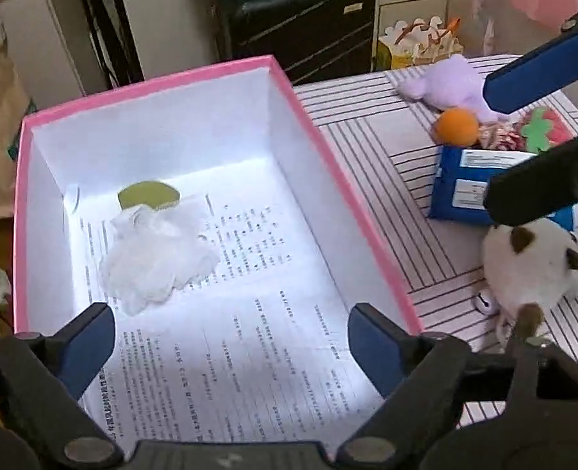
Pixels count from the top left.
If you measured from the camera, would the orange ball near x=457, y=125 or the spot near x=260, y=317 be closer? spot near x=260, y=317
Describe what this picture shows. A dark gripper is over an open white box with pink edges that has a crumpled whitish item and a small green item inside, with plush toys and a blue box on the surface to its right.
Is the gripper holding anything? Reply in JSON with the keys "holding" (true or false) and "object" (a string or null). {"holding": false, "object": null}
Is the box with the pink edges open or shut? The box with the pink edges is open.
Camera-to-pink-walled cardboard box near x=369, y=227 range (m)? Number only. 0.270
